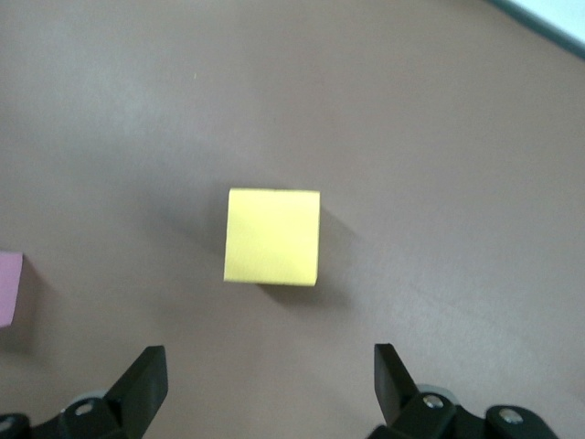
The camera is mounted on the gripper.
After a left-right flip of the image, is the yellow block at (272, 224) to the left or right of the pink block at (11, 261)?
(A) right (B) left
(B) left
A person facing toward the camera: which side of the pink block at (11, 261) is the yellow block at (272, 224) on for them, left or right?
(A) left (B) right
(A) left
